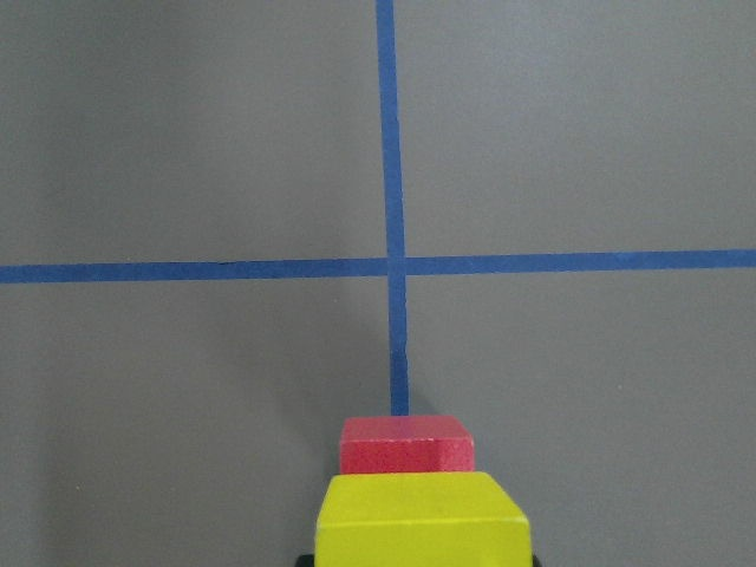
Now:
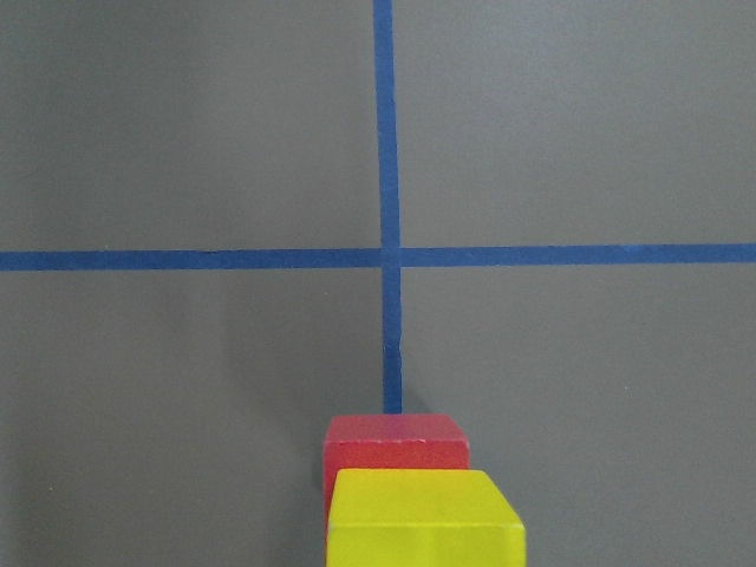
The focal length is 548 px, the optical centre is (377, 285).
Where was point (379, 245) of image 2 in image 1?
[385, 254]
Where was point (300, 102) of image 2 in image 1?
[309, 121]
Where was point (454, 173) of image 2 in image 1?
[455, 186]
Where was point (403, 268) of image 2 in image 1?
[408, 276]
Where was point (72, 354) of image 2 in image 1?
[96, 361]
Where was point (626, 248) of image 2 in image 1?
[618, 255]
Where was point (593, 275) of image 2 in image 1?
[587, 281]
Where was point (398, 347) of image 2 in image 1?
[404, 351]
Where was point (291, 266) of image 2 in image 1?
[302, 275]
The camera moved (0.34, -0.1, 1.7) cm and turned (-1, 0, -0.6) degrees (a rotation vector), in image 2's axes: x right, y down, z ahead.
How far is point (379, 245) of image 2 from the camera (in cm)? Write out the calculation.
Match in image 1: (385, 254)
Lens distortion: small
With the camera's turn undone = (385, 254) rotated by (1, 0, 0.6) degrees = (385, 244)
Shift in x = 385 - 379 = 6 px, too small to triangulate
Depth: about 28.5 cm
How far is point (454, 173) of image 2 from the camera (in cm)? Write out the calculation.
Match in image 1: (455, 186)
Lens distortion: small
With the camera's turn undone = (455, 186) rotated by (1, 0, 0.6) degrees = (456, 177)
Shift in y = 177 - 173 = 4 px, too small to triangulate
Depth: about 28.7 cm
